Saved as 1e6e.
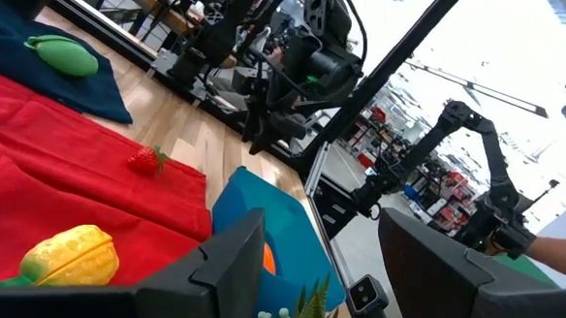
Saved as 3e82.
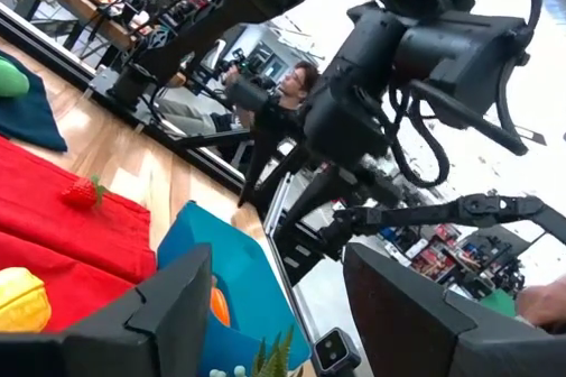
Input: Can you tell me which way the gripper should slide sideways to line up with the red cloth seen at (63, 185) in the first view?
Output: left
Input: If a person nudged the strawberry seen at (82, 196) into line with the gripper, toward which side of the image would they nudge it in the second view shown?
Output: right
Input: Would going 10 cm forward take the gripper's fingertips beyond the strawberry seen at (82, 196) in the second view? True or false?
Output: false
